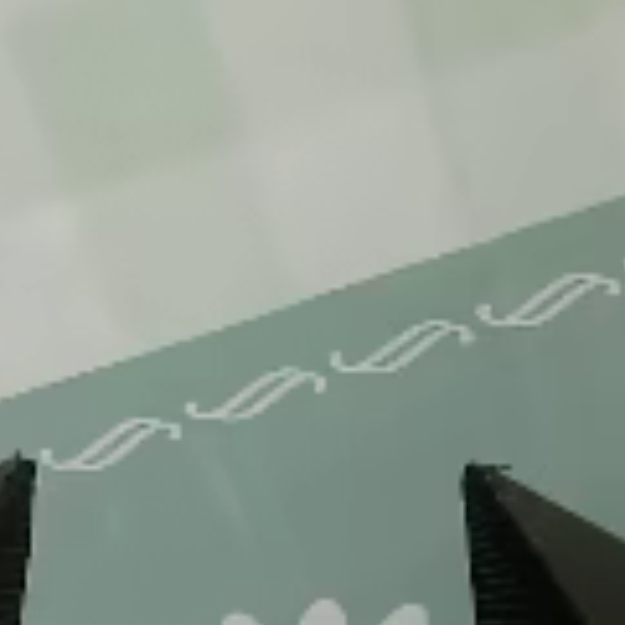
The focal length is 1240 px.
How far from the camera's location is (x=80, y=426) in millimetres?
287

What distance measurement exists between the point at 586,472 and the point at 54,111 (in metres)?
0.152

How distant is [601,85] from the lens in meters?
0.276

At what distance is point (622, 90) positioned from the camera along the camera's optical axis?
27.7cm

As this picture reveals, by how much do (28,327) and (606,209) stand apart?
0.440 feet

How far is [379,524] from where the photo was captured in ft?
0.994

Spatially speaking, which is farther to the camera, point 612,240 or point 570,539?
point 612,240

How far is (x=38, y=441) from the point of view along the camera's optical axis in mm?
287

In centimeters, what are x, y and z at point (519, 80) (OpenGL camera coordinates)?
(4.5, 5.1, -27.4)

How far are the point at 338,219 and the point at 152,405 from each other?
6.1 centimetres

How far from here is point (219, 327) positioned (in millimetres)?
283

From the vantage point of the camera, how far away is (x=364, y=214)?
0.279m

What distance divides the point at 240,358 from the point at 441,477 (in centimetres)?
5.8

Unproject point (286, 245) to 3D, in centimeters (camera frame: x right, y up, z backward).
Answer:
(-0.6, 1.5, -27.9)

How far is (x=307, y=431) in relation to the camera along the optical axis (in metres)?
0.294

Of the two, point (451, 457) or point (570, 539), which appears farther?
point (451, 457)

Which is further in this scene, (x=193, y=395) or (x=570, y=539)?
(x=193, y=395)

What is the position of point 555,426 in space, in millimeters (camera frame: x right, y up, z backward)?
(58, -27, -300)

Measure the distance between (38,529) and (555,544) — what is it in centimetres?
21.6

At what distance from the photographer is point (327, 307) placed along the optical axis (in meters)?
0.285
